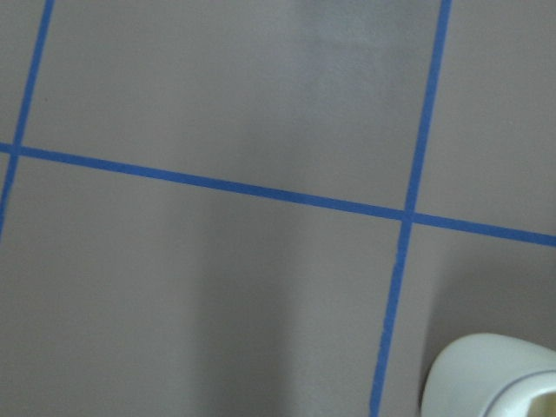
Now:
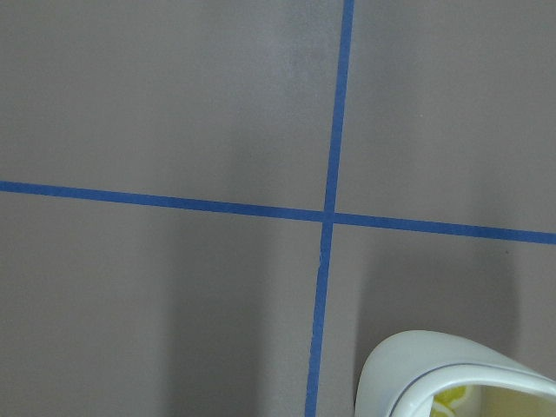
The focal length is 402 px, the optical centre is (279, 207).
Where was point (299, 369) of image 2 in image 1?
[367, 361]
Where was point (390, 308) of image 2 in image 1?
[463, 311]
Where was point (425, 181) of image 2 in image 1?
[508, 187]
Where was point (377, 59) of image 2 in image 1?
[469, 61]
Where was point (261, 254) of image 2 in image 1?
[337, 248]
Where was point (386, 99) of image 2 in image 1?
[475, 102]
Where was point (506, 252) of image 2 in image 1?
out of view
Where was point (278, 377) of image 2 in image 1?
[346, 367]
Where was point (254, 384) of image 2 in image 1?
[322, 371]
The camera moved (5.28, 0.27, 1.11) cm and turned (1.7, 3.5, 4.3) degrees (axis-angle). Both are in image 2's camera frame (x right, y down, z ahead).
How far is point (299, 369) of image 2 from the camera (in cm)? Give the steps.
In image 1: (367, 361)
Lens distortion: small
With the camera's turn undone = (367, 361) rotated by (-1.7, -3.5, -4.3) degrees = (354, 367)
Shift in x = 354 - 299 = 55 px
Pixels from centre = 354 - 279 = 75 px
Depth = (focal length * move right - pixels from centre * move ahead) / shift = (402 * 5.28 - 75 * 1.11) / 55 = (2122.56 - 83.25) / 55 = 2039.31 / 55 = 37.1 cm
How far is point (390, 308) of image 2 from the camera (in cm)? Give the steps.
In image 1: (463, 311)
Lens distortion: small
With the camera's turn undone = (463, 311) rotated by (-1.7, -3.5, -4.3) degrees = (443, 308)
Shift in x = 443 - 390 = 53 px
Pixels from centre = 443 - 279 = 164 px
Depth = (focal length * move right - pixels from centre * move ahead) / shift = (402 * 5.28 - 164 * 1.11) / 53 = (2122.56 - 182.04) / 53 = 1940.52 / 53 = 36.6 cm
